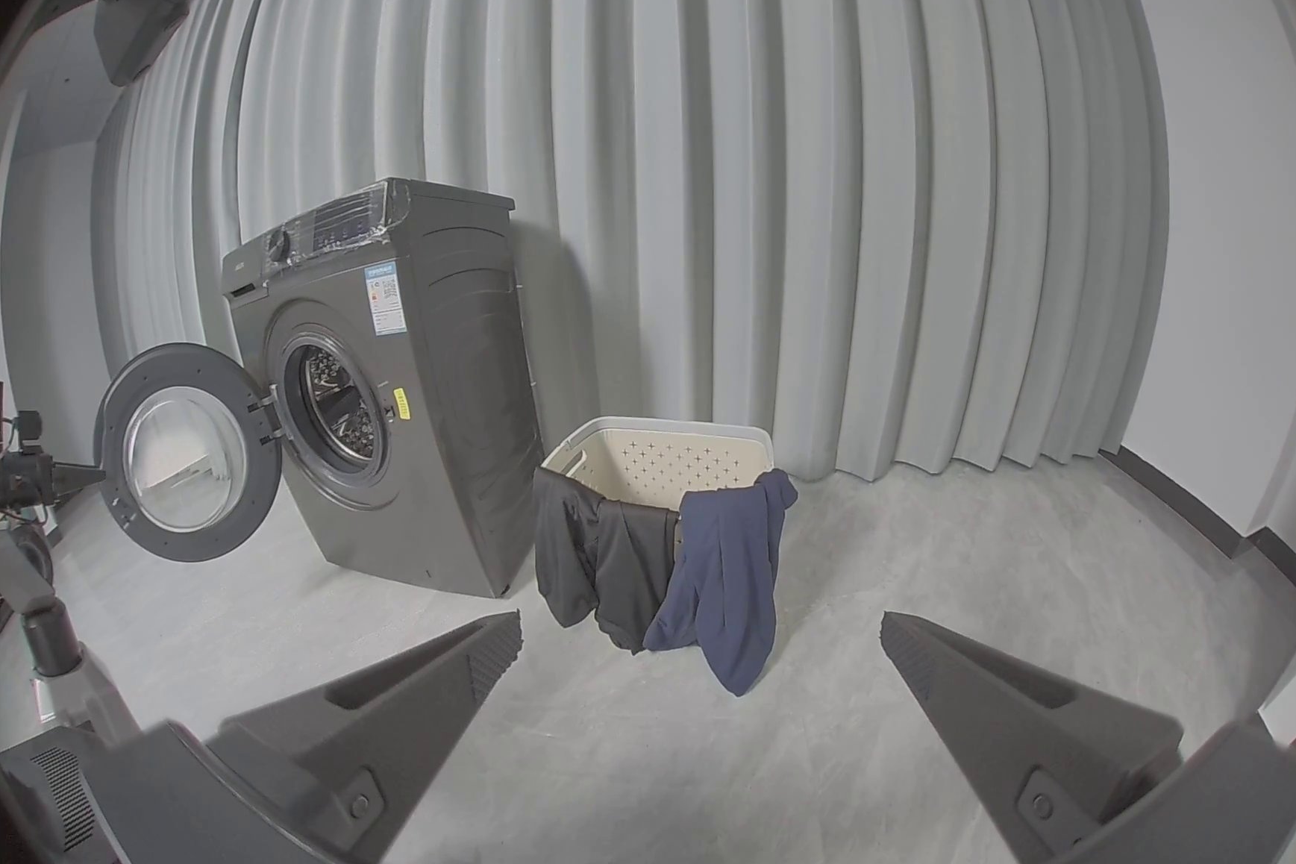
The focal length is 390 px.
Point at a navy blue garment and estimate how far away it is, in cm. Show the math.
Position in the image: (718, 607)
Endpoints: (676, 560), (773, 586)
Apparent size = √((773 - 676)² + (586 - 560)²) = 100 px
Real size ≈ 15.0 cm
Depth = focal length × real size / apparent size = 390 × 15.0 / 100 = 58.5 cm
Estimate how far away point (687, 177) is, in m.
0.819
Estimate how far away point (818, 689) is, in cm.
58.0
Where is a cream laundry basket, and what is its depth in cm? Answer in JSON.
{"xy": [629, 459], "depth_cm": 83.7}
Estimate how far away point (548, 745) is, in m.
0.488
